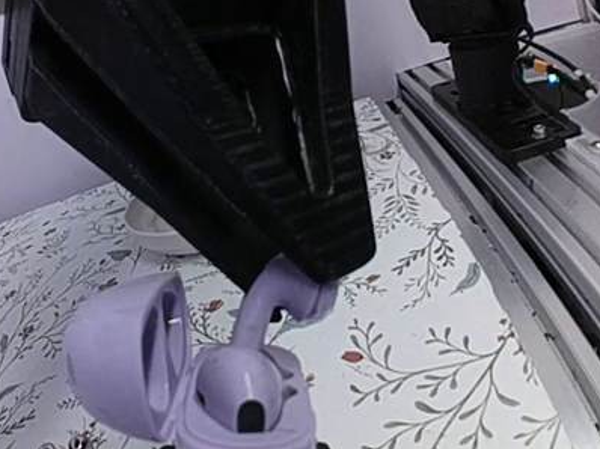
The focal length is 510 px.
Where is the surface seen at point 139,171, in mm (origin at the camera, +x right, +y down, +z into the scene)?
(-32, -11, 99)

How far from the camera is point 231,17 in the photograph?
0.103 meters

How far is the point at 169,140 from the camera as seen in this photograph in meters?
0.088

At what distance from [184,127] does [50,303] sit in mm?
363

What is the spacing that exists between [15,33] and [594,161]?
33.5 centimetres

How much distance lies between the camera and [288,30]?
10.9cm

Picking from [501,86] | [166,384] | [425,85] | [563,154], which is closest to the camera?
[166,384]

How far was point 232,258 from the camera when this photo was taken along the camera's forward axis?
4.05 inches

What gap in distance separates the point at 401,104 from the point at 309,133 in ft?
1.689

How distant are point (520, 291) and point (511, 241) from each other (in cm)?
5.9

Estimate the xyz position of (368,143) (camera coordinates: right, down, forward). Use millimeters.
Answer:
(63, -73, 461)

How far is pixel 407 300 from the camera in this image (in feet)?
0.873

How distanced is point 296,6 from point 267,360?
7.5 cm

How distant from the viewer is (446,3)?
14.00 inches

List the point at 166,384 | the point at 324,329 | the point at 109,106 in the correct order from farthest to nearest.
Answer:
the point at 324,329, the point at 109,106, the point at 166,384

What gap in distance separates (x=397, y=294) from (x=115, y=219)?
335 millimetres

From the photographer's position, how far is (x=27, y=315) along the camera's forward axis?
378mm

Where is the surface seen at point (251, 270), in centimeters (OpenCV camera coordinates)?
(-1.0, 0.9, 10.3)

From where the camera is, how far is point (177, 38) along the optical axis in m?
0.081

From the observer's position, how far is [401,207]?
351 mm

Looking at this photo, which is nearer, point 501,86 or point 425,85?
point 501,86

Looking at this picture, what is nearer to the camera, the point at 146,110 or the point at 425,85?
the point at 146,110

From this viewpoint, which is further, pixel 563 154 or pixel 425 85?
pixel 425 85
